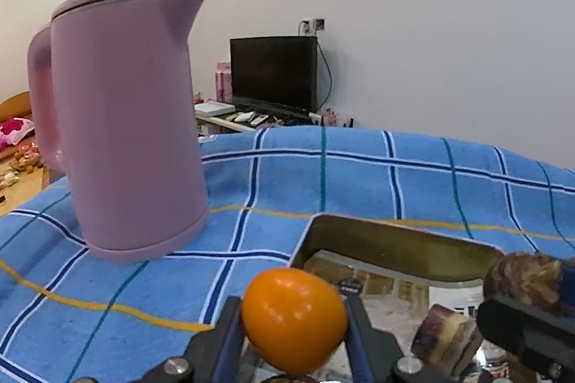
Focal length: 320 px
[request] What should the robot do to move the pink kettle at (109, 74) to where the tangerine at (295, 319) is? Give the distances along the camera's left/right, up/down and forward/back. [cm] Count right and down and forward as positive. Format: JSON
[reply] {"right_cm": 13, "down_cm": 14, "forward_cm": -9}
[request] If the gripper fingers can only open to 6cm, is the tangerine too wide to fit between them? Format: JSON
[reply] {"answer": false}
